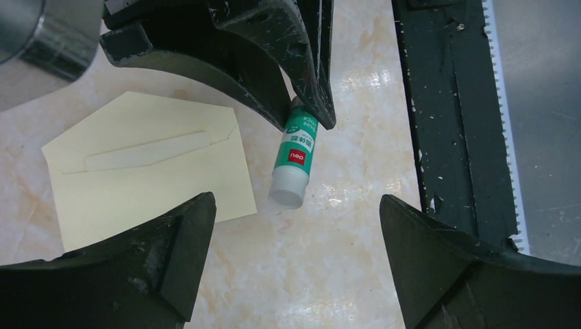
Operator: For this image, determine the depth of the green glue stick at [291, 173]. Round it.
Robot: Maybe 14 cm.
Operator: Are the gripper fingertips closer than 50 cm to the envelope at [152, 152]? Answer yes or no.
Robot: Yes.
